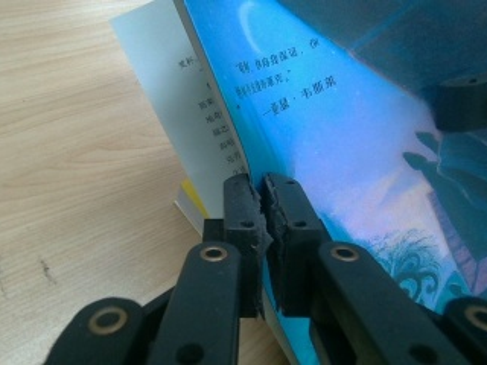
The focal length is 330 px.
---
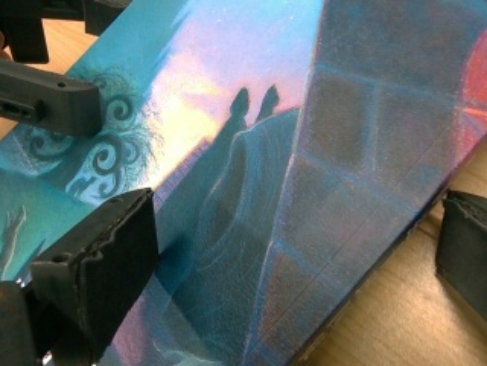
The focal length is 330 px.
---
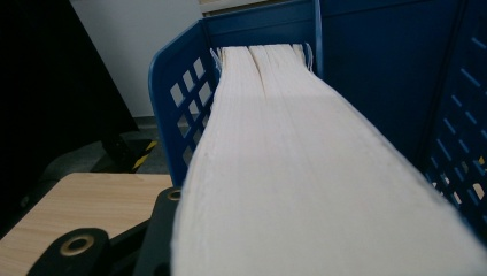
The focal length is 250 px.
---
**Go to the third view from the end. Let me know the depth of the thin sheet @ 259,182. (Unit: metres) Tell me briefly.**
It's about 0.118 m away.

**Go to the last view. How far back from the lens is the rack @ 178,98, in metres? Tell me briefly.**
That's 0.161 m.

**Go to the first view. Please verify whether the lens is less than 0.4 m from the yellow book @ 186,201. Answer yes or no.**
Yes.

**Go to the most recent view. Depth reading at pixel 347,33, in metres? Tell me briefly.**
The depth is 0.166 m.

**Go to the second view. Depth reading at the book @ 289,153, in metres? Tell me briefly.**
0.088 m or so.

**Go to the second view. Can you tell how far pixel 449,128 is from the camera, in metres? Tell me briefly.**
The camera is 0.077 m from pixel 449,128.

